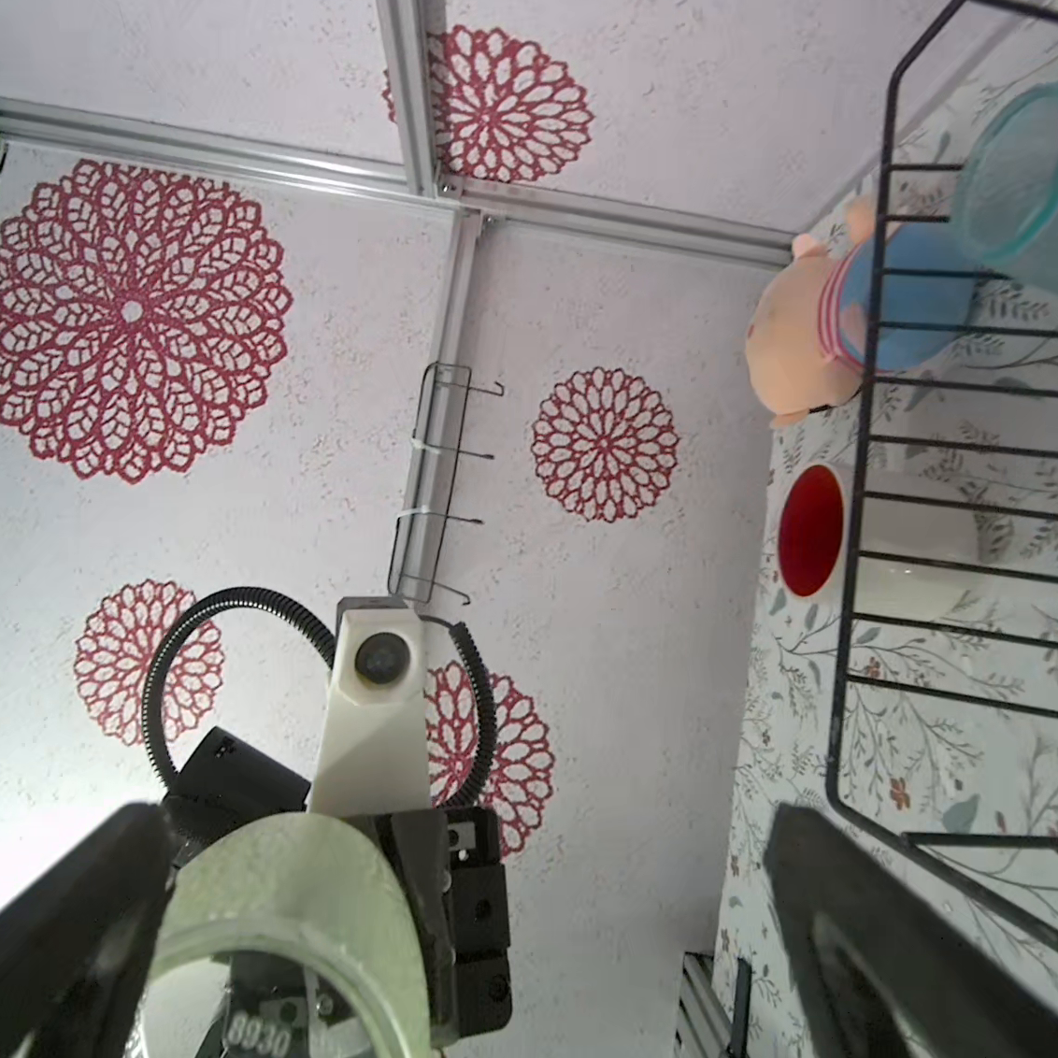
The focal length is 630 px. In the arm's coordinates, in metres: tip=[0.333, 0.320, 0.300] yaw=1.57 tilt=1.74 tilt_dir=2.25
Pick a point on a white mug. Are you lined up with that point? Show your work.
White mug: pixel (812, 531)
Going straight down, the gripper lands: right of the picture
Error right in the picture ~ 0.204 m, ignoring height (the point only appears left of the landing spot because of the viewpoint)
Error up in the picture ~ 0.288 m
Picture right, in the arm's axes = (cos(yaw), sin(yaw)) = (cos(1.57), sin(1.57)) = (0.001, 1.000)
Picture up, in the arm's axes = (-sin(yaw), cos(yaw)) = (-1.000, 0.001)
Move = error right * picture right + error up * picture up = 0.204 * (0.001, 1.000) + 0.288 * (-1.000, 0.001) = (-0.288, 0.204) m
Target = tip + move = (0.333, 0.320) + (-0.288, 0.204) = (0.045, 0.524) m
Length of the move = sqrt((-0.288)**2 + 0.204**2) = 0.353 m
Lined up (within 0.02 m)? 0.353 >= 0.02, so no
